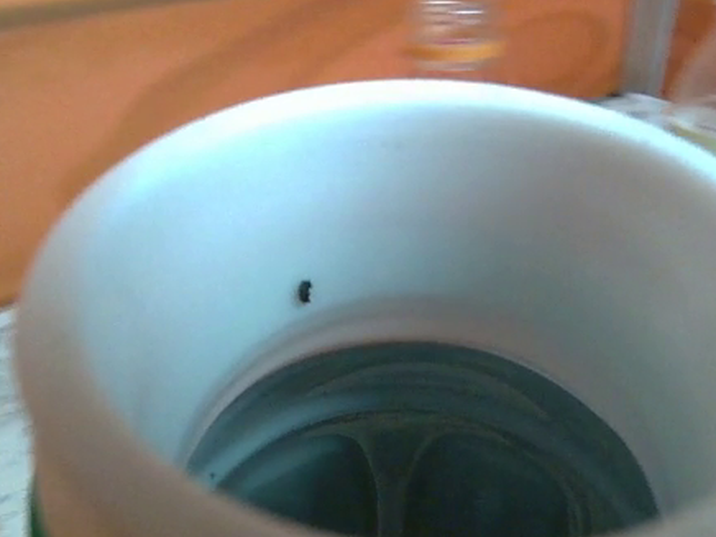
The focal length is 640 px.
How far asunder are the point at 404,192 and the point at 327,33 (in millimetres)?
500

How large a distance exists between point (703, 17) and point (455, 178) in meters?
0.80

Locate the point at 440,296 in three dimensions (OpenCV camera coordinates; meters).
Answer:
(0.016, 0.005, 0.120)

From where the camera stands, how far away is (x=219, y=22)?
0.51 meters

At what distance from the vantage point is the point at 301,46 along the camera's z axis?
562mm

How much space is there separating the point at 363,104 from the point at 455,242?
29 mm

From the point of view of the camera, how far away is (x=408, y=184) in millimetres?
111

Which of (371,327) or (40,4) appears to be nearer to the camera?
(371,327)

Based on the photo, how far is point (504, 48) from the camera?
70.5 cm

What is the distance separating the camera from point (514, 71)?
0.73 m

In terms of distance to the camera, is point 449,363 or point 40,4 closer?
point 449,363

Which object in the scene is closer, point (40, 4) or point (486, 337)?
point (486, 337)

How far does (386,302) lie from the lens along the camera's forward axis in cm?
12.0

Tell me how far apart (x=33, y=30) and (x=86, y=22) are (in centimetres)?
3.5

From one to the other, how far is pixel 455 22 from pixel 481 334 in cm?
10.8

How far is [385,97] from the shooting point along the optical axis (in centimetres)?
10.6

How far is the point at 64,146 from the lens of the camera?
1.581ft

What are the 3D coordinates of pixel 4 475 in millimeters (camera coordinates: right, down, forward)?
(-178, 104, 327)

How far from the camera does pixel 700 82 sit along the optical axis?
0.36 metres

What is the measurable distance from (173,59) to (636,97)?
572mm

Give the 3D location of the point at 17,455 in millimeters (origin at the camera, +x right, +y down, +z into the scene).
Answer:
(-177, 97, 338)
